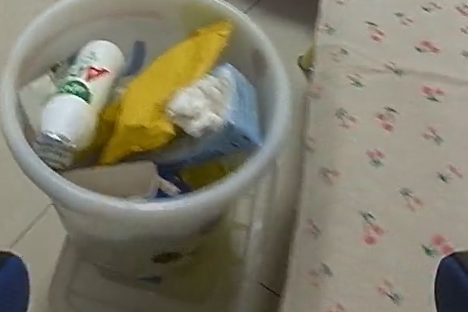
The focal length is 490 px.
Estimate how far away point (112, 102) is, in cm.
32.7
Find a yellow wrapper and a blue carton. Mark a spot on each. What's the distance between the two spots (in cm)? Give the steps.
Yellow wrapper: at (164, 90), depth ≈ 31.3 cm
Blue carton: at (243, 114), depth ≈ 30.4 cm
Gap across the image ≈ 5.3 cm
Depth gap = 31.3 − 30.4 = 0.9 cm
Distance = √(gap across the image² + depth gap²) = √(5.3² + 0.9²) = 5.4 cm
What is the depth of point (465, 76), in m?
0.32
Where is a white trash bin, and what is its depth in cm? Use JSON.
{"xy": [29, 90], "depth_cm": 30.6}
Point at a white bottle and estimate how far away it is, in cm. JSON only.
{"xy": [81, 94], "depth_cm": 30.8}
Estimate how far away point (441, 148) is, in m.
0.29
